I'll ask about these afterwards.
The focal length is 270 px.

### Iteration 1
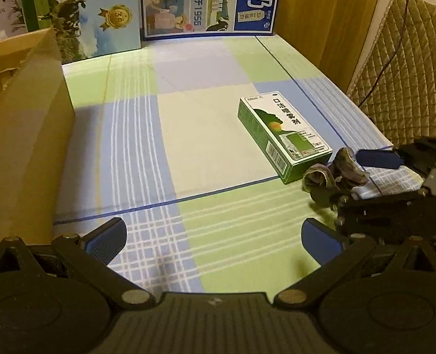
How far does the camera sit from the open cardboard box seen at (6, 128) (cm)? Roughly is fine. 14 centimetres
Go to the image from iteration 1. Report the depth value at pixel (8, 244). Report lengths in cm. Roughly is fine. 7 centimetres

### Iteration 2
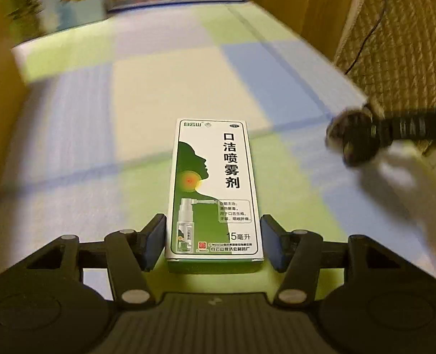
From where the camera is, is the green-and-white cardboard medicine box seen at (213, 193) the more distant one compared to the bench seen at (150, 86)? No
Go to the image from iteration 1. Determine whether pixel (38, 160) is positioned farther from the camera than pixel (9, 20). No

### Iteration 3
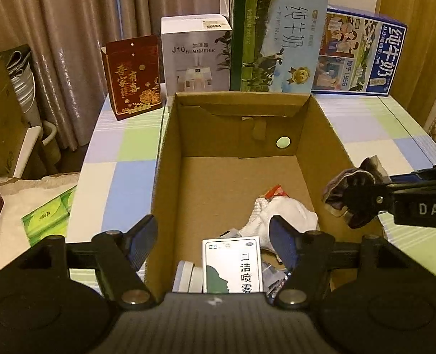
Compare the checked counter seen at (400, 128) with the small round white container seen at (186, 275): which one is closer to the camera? The small round white container
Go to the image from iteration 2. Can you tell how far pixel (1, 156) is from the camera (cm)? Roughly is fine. 19 centimetres

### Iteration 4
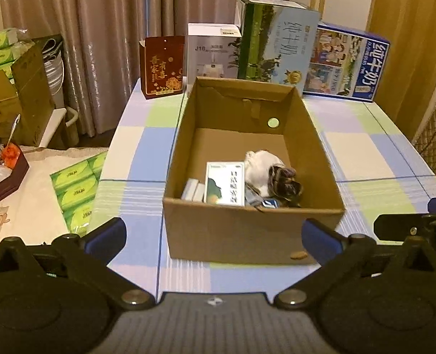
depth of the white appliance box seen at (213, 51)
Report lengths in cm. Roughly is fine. 62 centimetres
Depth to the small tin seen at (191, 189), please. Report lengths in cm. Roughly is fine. 39 centimetres
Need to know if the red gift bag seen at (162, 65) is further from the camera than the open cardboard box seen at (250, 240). Yes

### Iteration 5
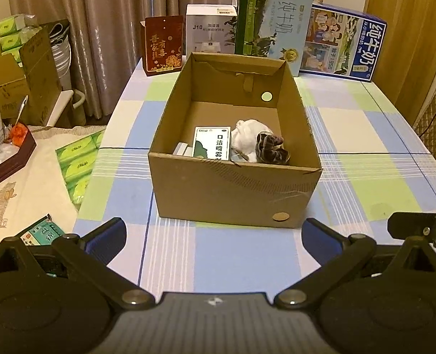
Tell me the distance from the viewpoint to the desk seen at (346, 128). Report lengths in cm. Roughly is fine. 59 centimetres
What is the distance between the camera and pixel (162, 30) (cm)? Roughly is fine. 62 centimetres
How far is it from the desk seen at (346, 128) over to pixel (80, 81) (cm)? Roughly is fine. 166 centimetres
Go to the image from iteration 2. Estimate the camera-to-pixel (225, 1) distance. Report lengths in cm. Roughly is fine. 46 centimetres
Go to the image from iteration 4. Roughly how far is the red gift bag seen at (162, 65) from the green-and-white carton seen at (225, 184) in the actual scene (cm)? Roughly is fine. 42 centimetres
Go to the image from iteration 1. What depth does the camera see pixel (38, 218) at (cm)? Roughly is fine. 19 centimetres
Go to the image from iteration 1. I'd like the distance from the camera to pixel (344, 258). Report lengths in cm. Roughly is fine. 8 centimetres
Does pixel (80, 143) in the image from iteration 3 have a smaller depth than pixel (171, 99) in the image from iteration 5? No
